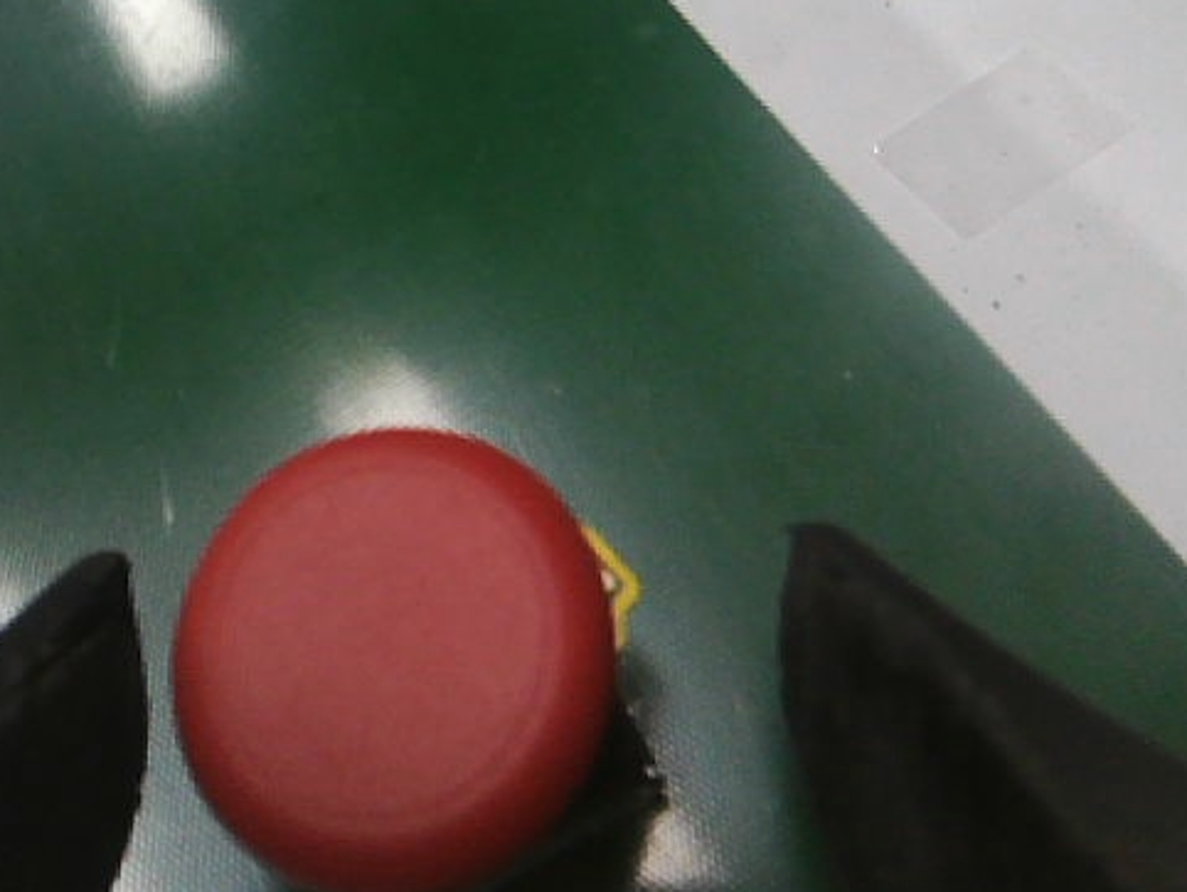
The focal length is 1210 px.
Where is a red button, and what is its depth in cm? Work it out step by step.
Position in the image: (392, 664)
Opposite edges: (178, 709), (608, 623)
Size in the image = sqrt((608 - 178)^2 + (709 - 623)^2) = 439 px
Actual size ≈ 3.7 cm
Distance = focal length * actual size / size in the image = 1210 * 3.7 / 439 = 10.2 cm
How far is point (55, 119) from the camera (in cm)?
22.8
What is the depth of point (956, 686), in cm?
8.5
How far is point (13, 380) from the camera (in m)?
0.204
